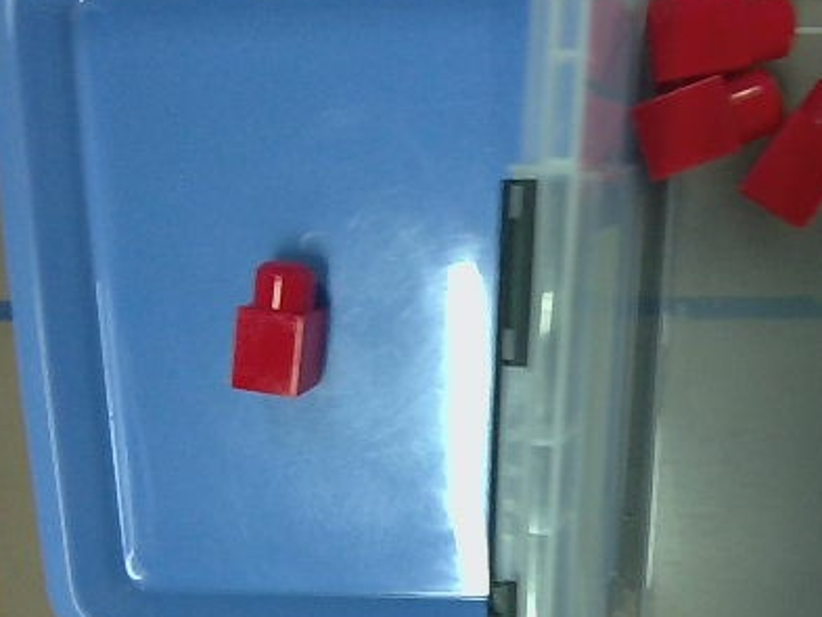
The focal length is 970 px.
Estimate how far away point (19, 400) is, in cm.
47.6
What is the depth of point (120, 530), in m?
0.487
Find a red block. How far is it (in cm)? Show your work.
Location: (281, 329)
Endpoints: (274, 394), (288, 261)
Span in pixels = √((288 - 274)² + (394 - 261)²) = 134 px
True span ≈ 5.9 cm
Depth = focal length · true span / span in pixels = 970 · 5.9 / 134 = 42.7 cm
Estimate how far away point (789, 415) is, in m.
0.444
